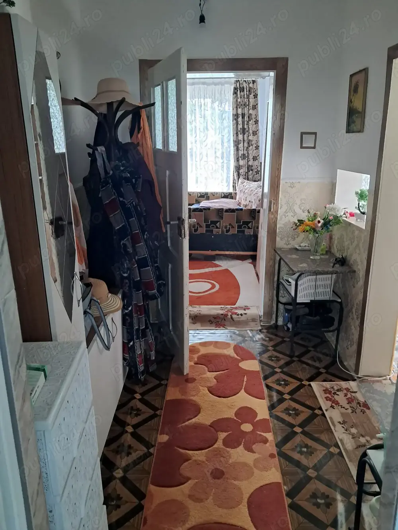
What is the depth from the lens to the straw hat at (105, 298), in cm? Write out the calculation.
Edges: (89, 277), (115, 312)
Real size across the line of sight ≈ 24.4 cm
Size in pixels = √((115 - 89)² + (312 - 277)²) = 44 px
Focal length ≈ 410 px
Depth = focal length · real size / size in pixels = 410 · 24.4 / 44 = 227.4 cm
